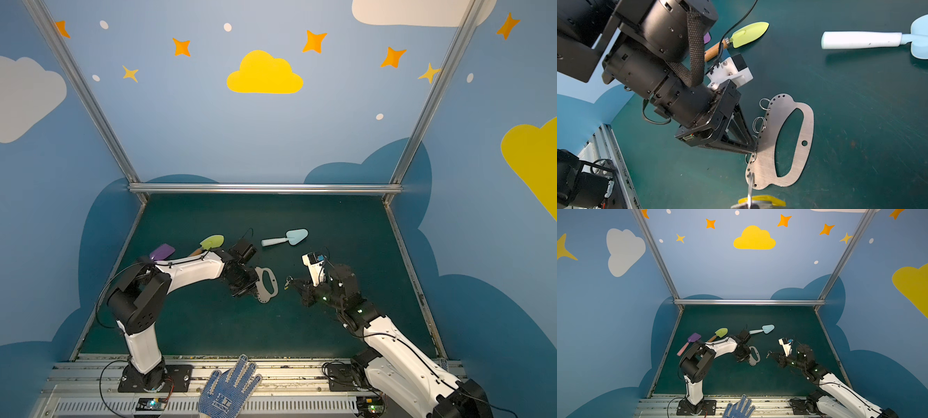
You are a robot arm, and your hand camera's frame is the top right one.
Prompt: Before I do anything, I need to know how wide the plate located at (x=767, y=158) is.
Response: 7.8 cm

Prompt: Estimate the camera's range to the plate located at (x=767, y=158).
Response: 27.4 cm

